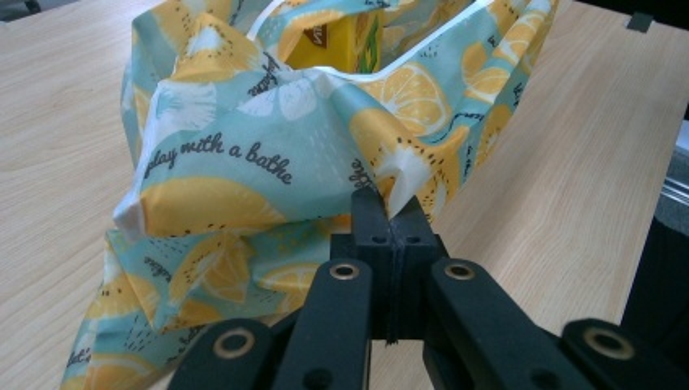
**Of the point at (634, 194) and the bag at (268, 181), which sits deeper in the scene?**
The point at (634, 194).

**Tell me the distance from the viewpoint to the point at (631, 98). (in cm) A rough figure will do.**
Roughly 31 cm.

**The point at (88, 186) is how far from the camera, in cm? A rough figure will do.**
Roughly 24 cm.

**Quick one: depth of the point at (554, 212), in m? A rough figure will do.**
Roughly 0.23 m.

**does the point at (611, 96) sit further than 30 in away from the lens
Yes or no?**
No.

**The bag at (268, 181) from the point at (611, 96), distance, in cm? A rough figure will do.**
Roughly 35 cm.

